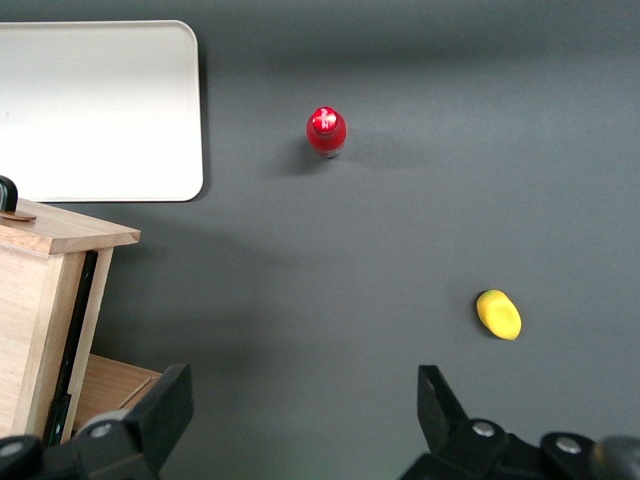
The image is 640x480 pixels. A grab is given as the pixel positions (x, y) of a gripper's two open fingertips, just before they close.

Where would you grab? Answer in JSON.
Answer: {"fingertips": [[470, 320], [518, 303]]}

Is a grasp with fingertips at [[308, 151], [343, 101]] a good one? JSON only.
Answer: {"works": true}

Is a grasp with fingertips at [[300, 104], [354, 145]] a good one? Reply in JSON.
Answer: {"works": true}

